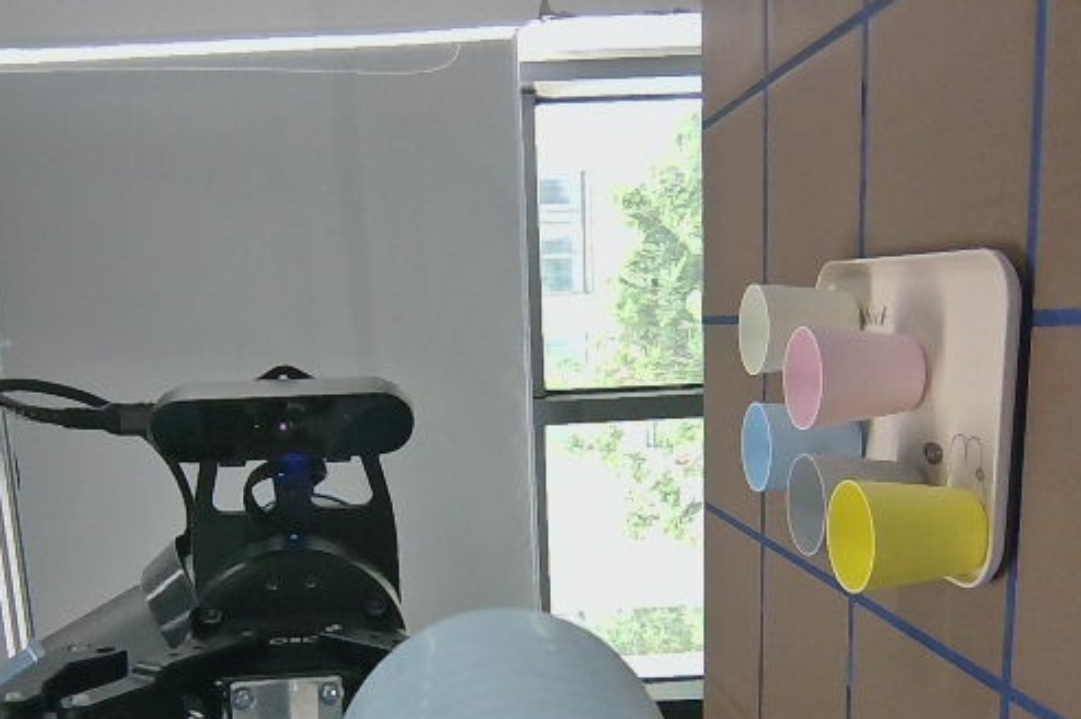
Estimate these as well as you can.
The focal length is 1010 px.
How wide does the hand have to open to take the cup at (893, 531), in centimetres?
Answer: Approximately 6.5 cm
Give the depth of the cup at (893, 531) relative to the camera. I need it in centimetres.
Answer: Approximately 64.8 cm
